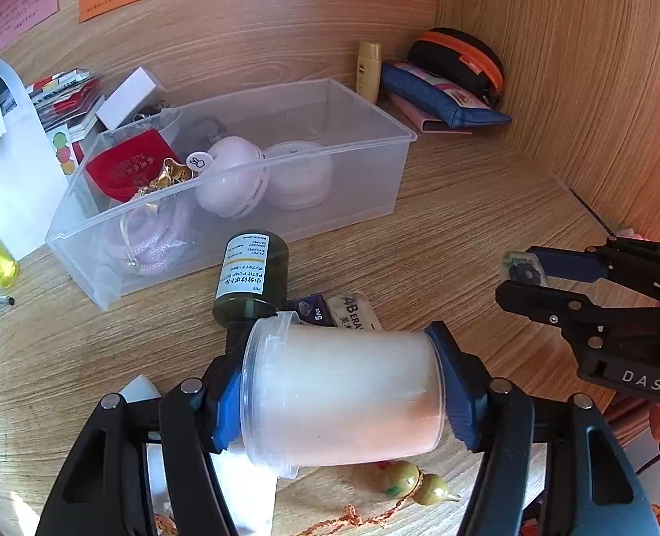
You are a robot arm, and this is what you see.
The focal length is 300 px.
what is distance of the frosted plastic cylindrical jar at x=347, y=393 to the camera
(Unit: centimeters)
I'd say 8.6 centimeters.

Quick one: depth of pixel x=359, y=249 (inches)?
That's 8.5 inches.

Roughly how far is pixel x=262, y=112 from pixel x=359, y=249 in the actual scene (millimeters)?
Approximately 183 millimeters.

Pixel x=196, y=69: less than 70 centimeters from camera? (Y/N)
Y

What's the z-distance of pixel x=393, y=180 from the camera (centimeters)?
It's 21.0 centimeters away.

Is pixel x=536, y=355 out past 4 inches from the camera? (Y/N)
Y

